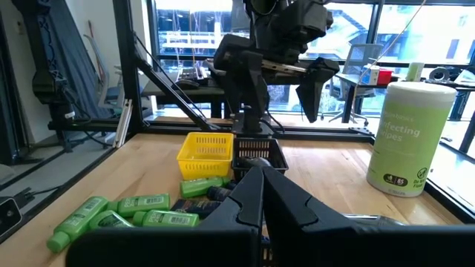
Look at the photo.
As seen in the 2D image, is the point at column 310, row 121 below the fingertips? No.
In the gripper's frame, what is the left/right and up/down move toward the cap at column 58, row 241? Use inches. To line the gripper up with the cap at column 58, row 241 in its own frame, it should move 10.2 in to the left and 7.6 in down.
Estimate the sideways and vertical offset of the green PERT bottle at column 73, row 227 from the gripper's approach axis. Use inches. Go 9.9 in to the left and 7.4 in down.
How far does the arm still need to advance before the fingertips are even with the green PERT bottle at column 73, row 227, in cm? Approx. 17.4 cm.
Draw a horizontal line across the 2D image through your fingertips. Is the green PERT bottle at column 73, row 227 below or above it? In the 2D image, the green PERT bottle at column 73, row 227 is below the fingertips.
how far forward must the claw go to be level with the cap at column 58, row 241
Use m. Close to 0.152 m.
